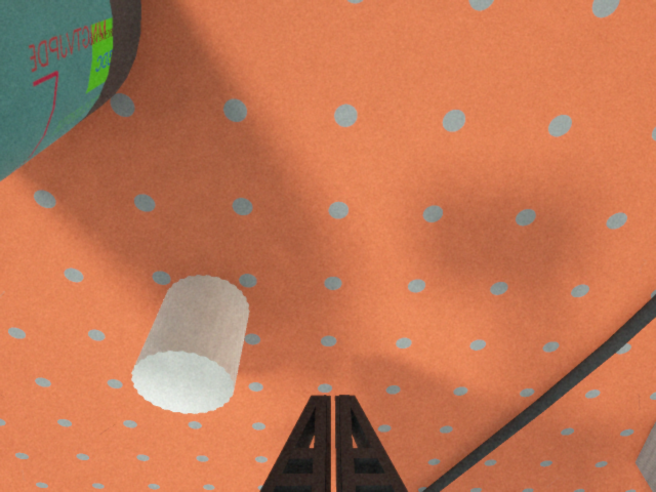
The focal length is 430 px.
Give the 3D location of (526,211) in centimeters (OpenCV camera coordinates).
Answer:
(5.4, -0.9, 11.5)

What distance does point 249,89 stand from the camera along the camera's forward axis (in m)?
0.096

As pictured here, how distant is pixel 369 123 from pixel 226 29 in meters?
0.037

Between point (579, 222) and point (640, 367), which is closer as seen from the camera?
point (579, 222)

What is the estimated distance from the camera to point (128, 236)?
11.8 cm

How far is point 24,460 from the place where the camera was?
0.185 meters

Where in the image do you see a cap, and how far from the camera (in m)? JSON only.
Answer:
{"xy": [194, 346], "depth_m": 0.105}

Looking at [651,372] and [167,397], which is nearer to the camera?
[167,397]

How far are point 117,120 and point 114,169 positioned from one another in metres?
0.013

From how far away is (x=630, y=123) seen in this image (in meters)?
0.101

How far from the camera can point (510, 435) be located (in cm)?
17.0

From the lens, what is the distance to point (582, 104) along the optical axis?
98mm

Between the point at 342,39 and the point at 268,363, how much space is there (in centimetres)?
10.7

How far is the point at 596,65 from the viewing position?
9.4cm

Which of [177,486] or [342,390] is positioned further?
[177,486]

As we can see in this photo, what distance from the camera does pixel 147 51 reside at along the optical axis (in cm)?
9.1

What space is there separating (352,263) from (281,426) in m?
0.087

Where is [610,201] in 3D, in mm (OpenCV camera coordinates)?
(75, -12, 114)
